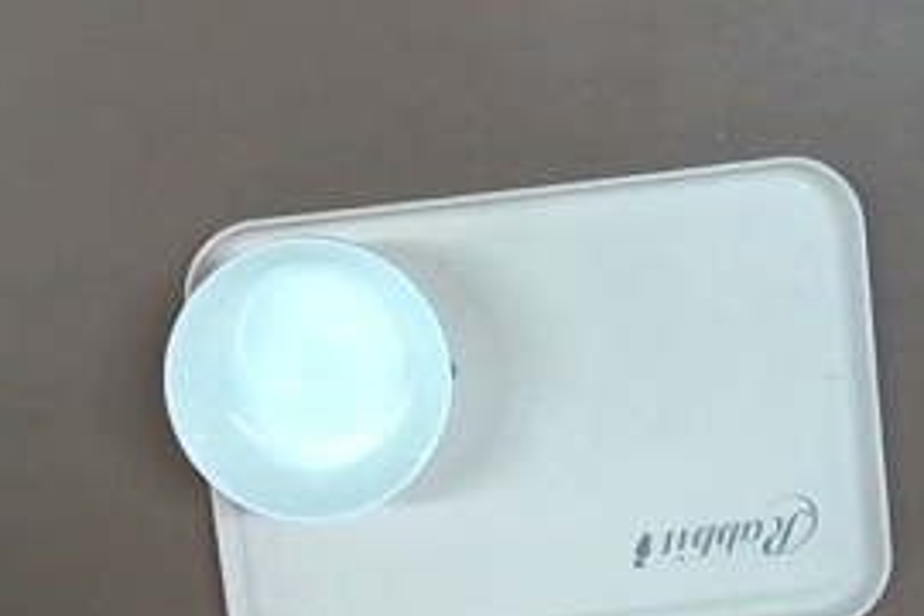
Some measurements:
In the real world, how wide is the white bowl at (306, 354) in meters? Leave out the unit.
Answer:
0.120
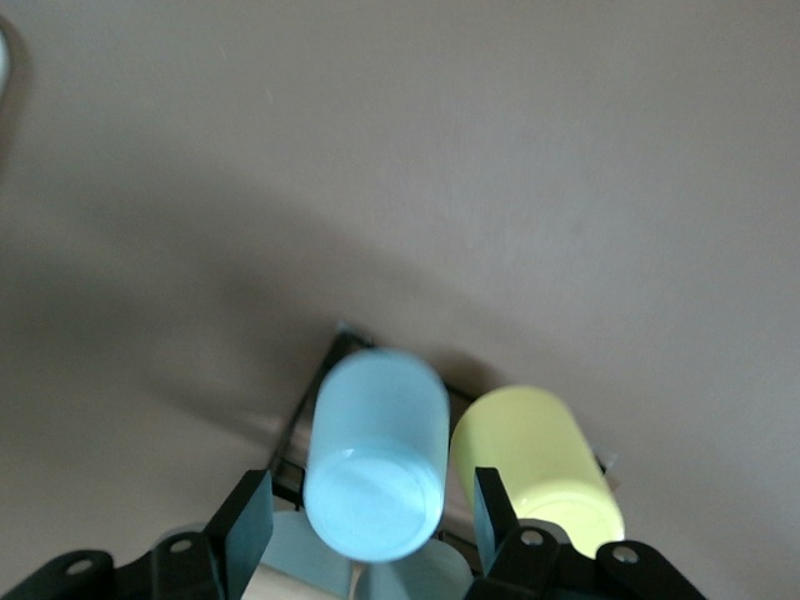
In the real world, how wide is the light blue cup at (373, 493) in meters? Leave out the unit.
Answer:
0.059
